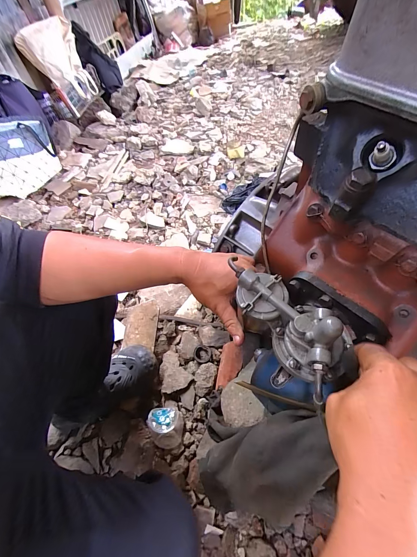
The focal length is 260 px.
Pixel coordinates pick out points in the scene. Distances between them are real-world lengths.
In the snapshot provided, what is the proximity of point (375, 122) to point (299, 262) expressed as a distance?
16.1cm

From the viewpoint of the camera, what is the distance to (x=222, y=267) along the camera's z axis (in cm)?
32.6

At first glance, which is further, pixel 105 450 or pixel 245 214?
pixel 105 450

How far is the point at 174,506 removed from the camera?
348 millimetres

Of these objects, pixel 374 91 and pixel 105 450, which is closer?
pixel 374 91

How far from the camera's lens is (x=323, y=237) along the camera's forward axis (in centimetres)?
31.5

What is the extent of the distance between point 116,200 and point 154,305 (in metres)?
0.637

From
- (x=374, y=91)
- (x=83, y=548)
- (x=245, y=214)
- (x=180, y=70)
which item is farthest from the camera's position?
(x=180, y=70)

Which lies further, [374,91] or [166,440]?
[166,440]

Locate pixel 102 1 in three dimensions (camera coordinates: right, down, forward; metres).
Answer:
(-0.692, -1.816, 1.727)

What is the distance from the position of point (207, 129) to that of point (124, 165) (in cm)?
51.5

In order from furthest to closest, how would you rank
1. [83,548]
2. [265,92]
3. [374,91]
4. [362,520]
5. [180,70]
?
[180,70] > [265,92] > [83,548] > [374,91] > [362,520]

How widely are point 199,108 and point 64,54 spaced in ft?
2.223

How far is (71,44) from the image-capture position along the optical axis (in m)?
1.321

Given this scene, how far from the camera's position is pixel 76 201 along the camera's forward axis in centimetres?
113.6

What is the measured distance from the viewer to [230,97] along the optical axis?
1644mm

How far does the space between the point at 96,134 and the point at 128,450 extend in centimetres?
142.0

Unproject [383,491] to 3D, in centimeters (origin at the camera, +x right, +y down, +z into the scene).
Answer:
(8.9, 10.9, 13.3)

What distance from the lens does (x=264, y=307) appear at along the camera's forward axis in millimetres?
276

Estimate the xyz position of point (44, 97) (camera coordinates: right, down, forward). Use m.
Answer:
(-0.810, -0.898, 1.298)

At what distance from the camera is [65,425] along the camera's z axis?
61.0 cm

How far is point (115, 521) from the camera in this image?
315mm

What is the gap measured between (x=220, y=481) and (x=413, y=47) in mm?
544
